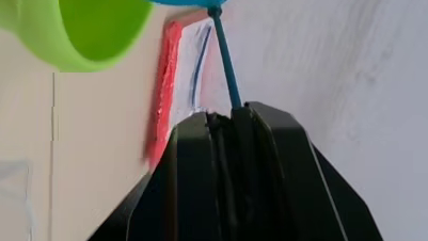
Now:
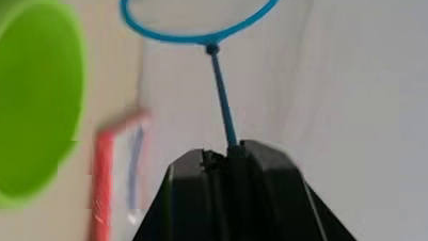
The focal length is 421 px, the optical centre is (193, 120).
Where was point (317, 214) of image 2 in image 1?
on the gripper
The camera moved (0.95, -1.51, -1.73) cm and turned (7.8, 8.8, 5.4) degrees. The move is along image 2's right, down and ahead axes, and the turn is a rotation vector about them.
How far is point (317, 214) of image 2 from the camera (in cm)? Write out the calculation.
Match in image 1: it moves with the camera, so can't triangulate
Depth by eye ≈ 6.6 cm
